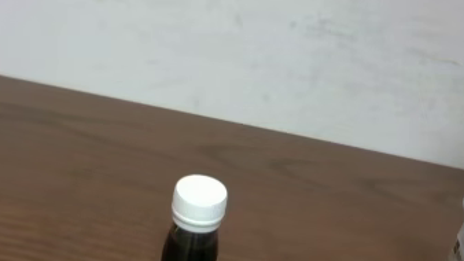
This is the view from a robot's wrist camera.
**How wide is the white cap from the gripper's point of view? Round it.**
3cm

